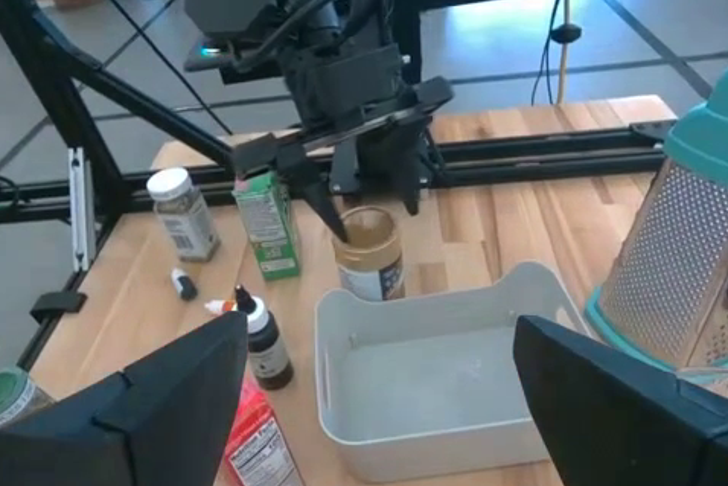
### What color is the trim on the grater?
The grater's trim is teal.

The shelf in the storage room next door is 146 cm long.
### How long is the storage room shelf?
The storage room shelf is 146 cm long.

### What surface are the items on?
They are on a light wooden tabletop.

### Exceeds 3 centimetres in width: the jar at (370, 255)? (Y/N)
Y

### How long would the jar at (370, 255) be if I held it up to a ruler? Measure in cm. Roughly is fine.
8 centimetres

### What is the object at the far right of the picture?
A metal grater

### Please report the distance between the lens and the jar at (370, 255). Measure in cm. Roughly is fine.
41 centimetres

